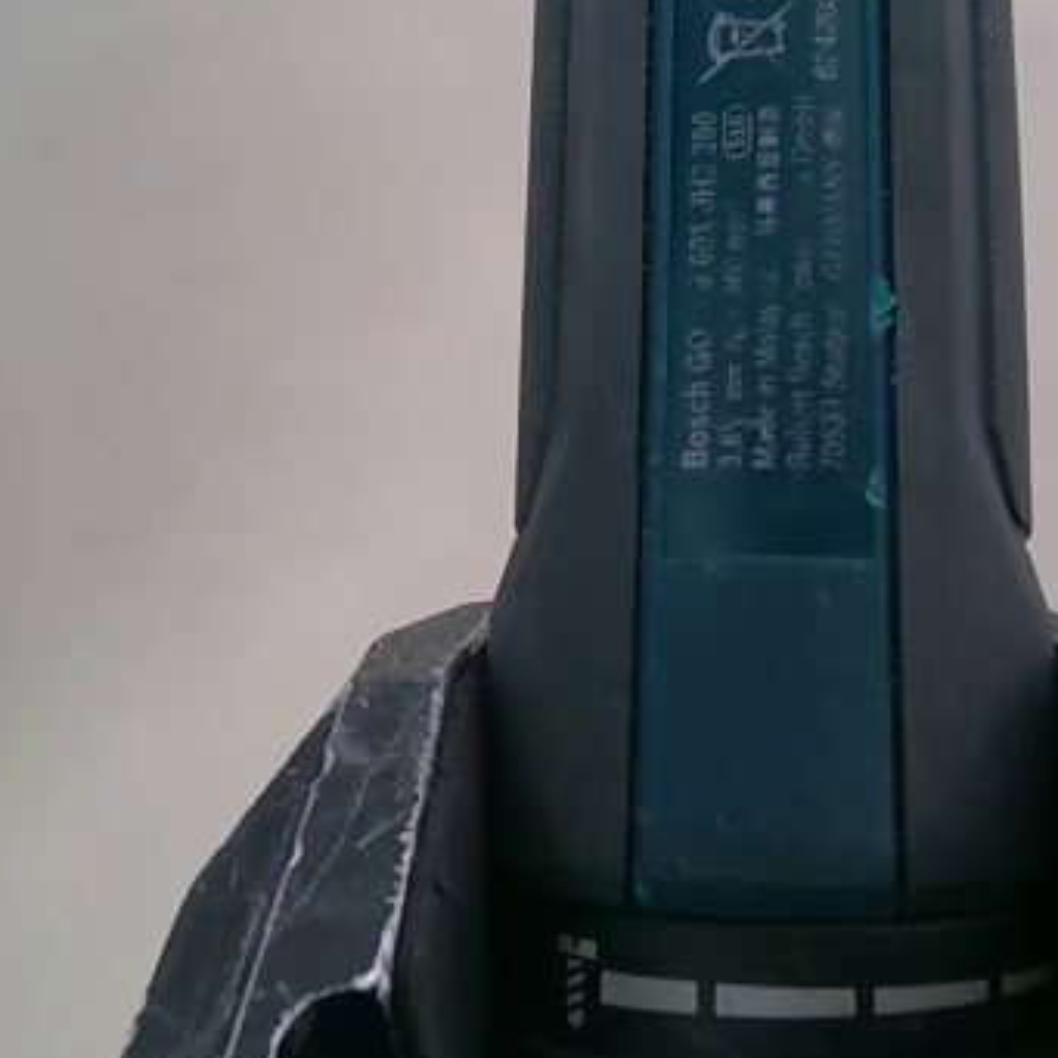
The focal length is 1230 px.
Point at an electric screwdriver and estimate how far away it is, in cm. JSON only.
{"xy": [780, 972], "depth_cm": 6.8}
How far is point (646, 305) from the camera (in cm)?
7.7
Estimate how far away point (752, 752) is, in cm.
7.1
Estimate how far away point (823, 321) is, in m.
0.076
